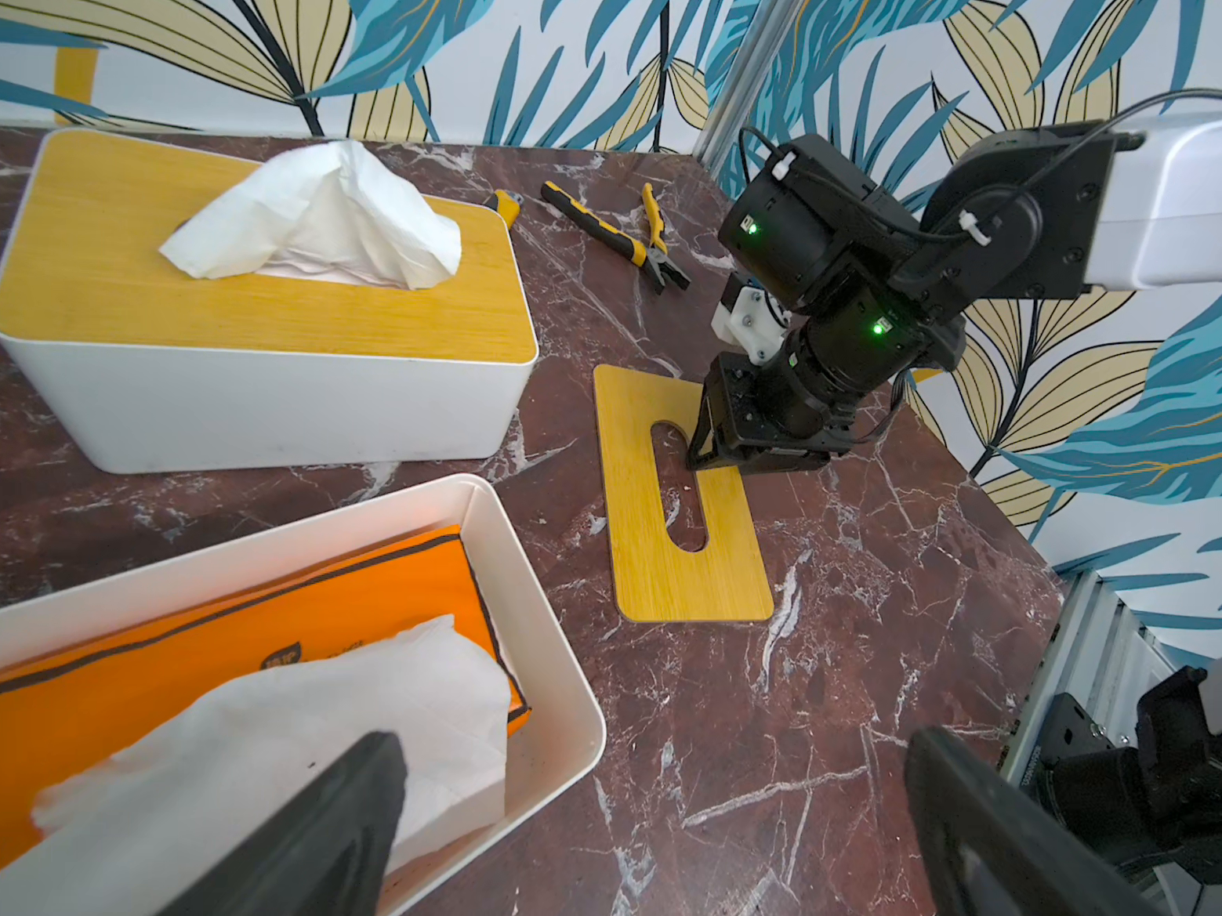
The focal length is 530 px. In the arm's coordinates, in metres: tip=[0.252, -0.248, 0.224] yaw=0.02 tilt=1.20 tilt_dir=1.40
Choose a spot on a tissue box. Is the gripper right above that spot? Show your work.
Tissue box: at (249, 371)
Spot straight below the gripper: (494, 829)
Offset right in the image ~ -0.137 m
Offset up in the image ~ 0.155 m
Image right, in the arm's axes = (cos(yaw), sin(yaw)) = (cos(0.02), sin(0.02)) = (1.000, 0.020)
Image up, in the arm's axes = (-sin(yaw), cos(yaw)) = (-0.020, 1.000)
Move = offset right * image right + offset up * image up = -0.137 * (1.000, 0.020) + 0.155 * (-0.020, 1.000) = (-0.140, 0.152) m
New position = tip + move = (0.252, -0.248) + (-0.140, 0.152) = (0.112, -0.096) m
Length of the move = sqrt((-0.140)**2 + 0.152**2) = 0.207 m
Lined up (within 0.02 m)? 0.207 >= 0.02, so no
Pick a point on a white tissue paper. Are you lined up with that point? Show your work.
White tissue paper: at (328, 217)
Spot straight below the gripper: (494, 829)
Offset right in the image ~ -0.124 m
Offset up in the image ~ 0.208 m
Image right, in the arm's axes = (cos(yaw), sin(yaw)) = (cos(0.02), sin(0.02)) = (1.000, 0.020)
Image up, in the arm's axes = (-sin(yaw), cos(yaw)) = (-0.020, 1.000)
Move = offset right * image right + offset up * image up = -0.124 * (1.000, 0.020) + 0.208 * (-0.020, 1.000) = (-0.128, 0.206) m
New position = tip + move = (0.252, -0.248) + (-0.128, 0.206) = (0.124, -0.042) m
Length of the move = sqrt((-0.128)**2 + 0.206**2) = 0.243 m
Lined up (within 0.02 m)? 0.243 >= 0.02, so no
